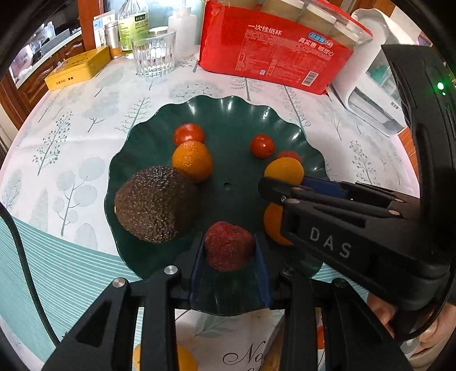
| width across the dark red wrinkled fruit at (x=228, y=245) | 3 cm |
| the dark red wrinkled fruit at (x=228, y=245)/the small red tomato at (x=262, y=146) farther from lens | The small red tomato |
| range to the dark green scalloped plate | 21 cm |
